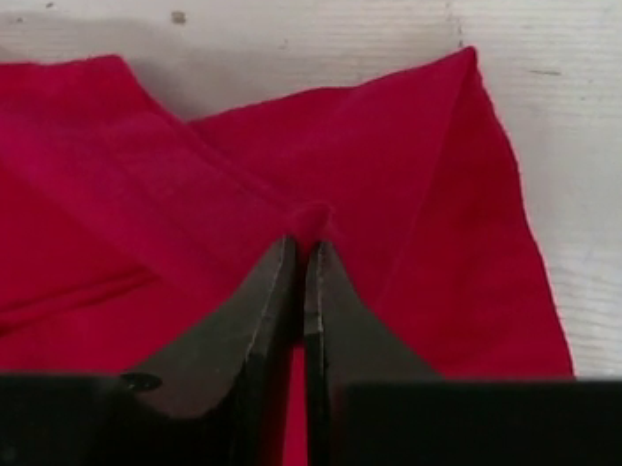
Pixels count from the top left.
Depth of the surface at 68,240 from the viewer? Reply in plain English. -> In camera coordinates, the surface at 68,240 has a depth of 28.2 centimetres.
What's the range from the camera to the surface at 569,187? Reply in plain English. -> The surface at 569,187 is at a depth of 25.9 centimetres.
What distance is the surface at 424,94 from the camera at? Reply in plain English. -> The depth of the surface at 424,94 is 24.1 centimetres.
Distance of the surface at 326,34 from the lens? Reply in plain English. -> The camera is separated from the surface at 326,34 by 26.3 centimetres.
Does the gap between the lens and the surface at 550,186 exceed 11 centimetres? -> yes
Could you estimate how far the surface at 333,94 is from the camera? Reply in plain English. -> Along the camera's viewing axis, the surface at 333,94 is 26.2 centimetres out.
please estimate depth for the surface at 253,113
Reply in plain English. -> The depth of the surface at 253,113 is 26.7 centimetres.
